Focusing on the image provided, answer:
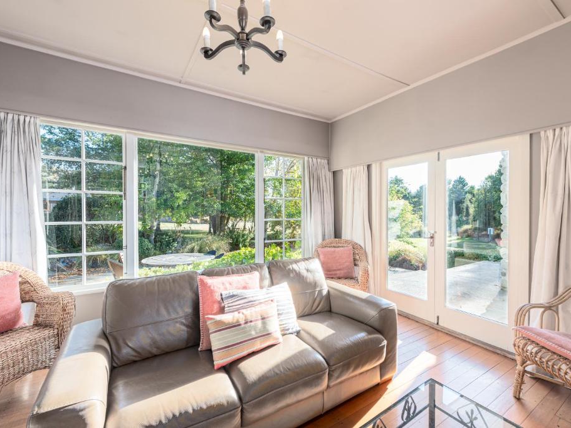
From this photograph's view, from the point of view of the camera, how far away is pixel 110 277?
2.77m

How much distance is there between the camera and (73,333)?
1.63 meters

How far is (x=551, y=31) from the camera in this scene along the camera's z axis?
2.10 metres

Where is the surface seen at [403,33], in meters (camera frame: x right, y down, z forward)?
(0.96, -1.47, 2.19)

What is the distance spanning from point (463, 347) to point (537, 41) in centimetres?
272

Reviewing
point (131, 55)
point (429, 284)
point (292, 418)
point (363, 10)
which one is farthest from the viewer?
point (429, 284)

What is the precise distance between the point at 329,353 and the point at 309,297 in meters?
0.63

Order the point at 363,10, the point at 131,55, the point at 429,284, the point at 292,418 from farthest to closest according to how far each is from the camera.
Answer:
the point at 429,284 → the point at 131,55 → the point at 363,10 → the point at 292,418

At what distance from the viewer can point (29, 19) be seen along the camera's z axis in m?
2.02

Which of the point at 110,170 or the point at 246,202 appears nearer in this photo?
the point at 110,170

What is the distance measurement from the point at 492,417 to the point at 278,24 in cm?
279

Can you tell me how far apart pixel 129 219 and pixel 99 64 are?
153cm

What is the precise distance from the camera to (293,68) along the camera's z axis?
8.92 feet

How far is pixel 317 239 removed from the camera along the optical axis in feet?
13.2

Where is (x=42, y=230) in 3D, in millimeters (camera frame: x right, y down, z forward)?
(-2159, 151, 2367)

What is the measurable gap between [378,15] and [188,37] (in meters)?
1.53

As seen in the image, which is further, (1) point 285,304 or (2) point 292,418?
(1) point 285,304

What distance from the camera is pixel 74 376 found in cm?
121

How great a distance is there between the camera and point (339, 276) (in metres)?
3.53

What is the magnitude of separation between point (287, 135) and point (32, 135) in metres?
2.72

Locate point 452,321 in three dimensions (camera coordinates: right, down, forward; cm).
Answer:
(177, 114, 286)

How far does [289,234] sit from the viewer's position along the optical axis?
3991 millimetres
